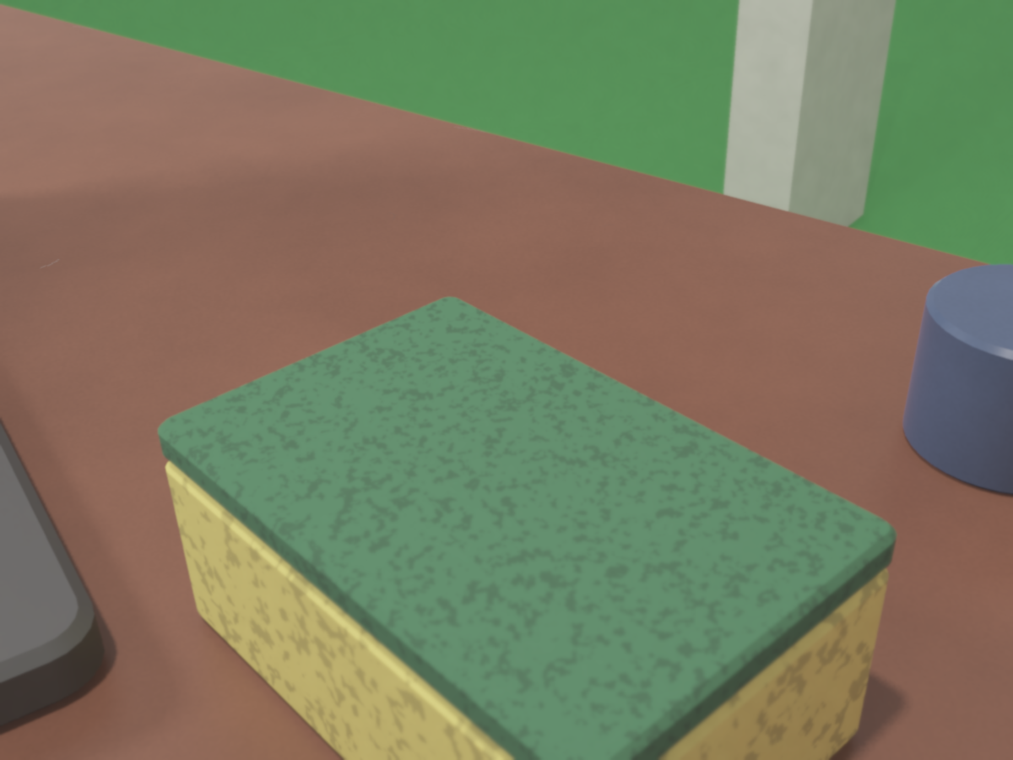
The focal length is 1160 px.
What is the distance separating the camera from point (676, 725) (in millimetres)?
127

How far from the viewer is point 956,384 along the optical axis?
215 mm

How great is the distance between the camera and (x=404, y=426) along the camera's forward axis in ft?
0.571

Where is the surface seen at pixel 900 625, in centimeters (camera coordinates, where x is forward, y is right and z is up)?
(19.1, 6.5, -4.0)

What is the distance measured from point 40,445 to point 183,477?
0.080 m

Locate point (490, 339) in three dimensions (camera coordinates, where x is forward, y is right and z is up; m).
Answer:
(0.195, -0.003, 0.007)

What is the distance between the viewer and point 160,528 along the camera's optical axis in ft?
0.712

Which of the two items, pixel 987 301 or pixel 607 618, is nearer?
pixel 607 618

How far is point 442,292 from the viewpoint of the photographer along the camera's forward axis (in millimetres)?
294

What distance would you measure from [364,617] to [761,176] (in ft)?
6.787

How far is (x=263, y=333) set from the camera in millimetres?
278

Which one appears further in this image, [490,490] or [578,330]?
[578,330]

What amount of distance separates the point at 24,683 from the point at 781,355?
0.170 metres

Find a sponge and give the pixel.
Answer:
(520,558)

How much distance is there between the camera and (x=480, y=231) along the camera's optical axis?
0.324 meters

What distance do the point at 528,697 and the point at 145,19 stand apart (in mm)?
4125

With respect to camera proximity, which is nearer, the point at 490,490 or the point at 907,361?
the point at 490,490

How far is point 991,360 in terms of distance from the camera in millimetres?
207
